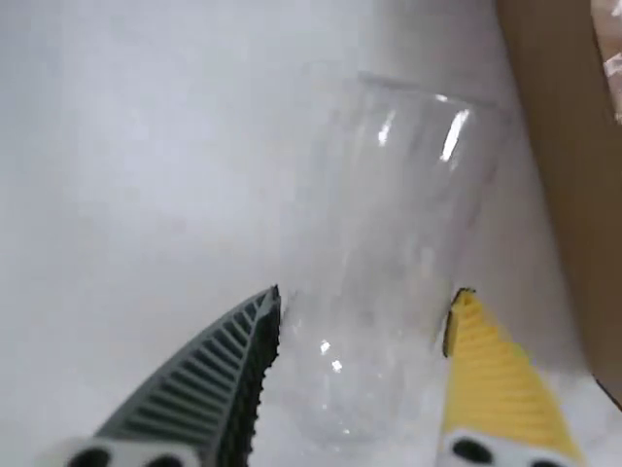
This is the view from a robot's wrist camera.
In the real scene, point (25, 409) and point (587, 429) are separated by 0.196 m, point to point.
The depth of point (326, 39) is 0.124 m.
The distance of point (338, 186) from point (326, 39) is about 0.042 m.
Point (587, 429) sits 0.146 m from the camera.
